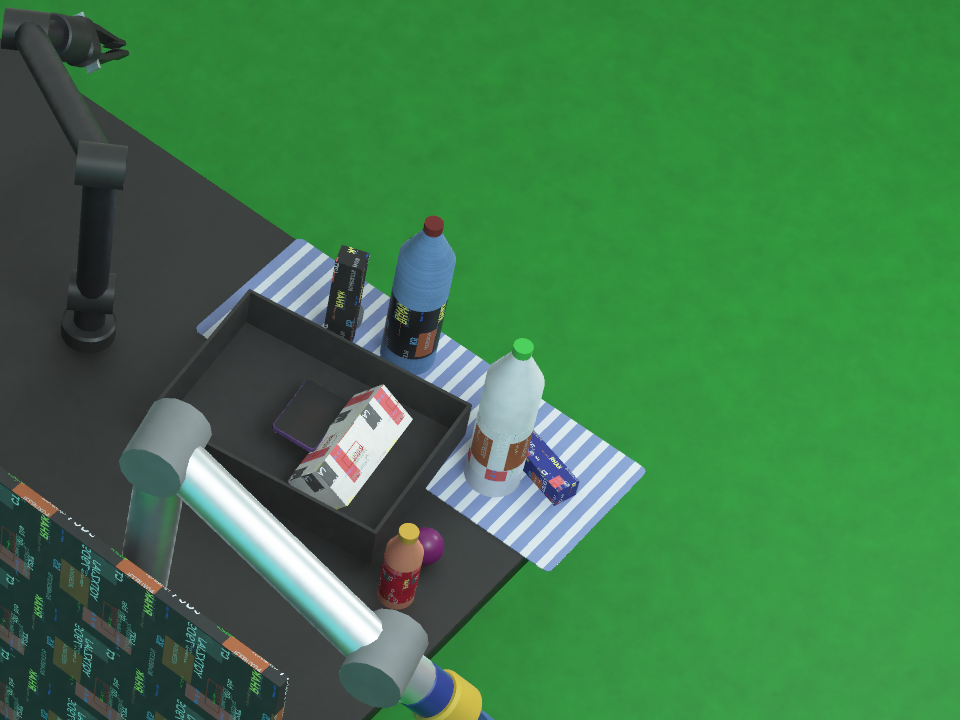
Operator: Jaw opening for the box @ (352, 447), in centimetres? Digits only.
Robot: 9
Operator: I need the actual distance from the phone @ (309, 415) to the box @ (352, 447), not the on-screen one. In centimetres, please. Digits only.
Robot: 11
